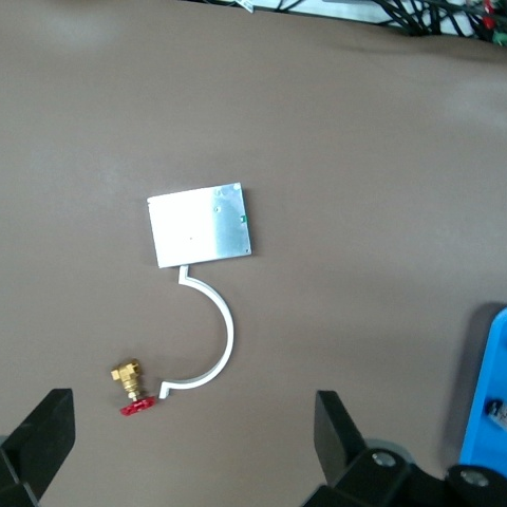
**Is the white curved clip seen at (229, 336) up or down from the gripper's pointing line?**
Down

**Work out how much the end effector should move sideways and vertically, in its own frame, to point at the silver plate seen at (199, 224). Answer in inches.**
Left by 0.7 inches / up by 2.9 inches

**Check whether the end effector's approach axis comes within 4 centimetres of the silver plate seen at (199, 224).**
Nope

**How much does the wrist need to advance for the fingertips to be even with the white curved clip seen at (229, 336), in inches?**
About 16.3 inches

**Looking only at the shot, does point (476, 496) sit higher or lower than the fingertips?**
Lower

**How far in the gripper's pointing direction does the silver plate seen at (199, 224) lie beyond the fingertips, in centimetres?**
About 40.6 centimetres

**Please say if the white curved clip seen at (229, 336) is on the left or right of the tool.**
Right

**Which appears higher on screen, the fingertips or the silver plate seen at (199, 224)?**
The silver plate seen at (199, 224)

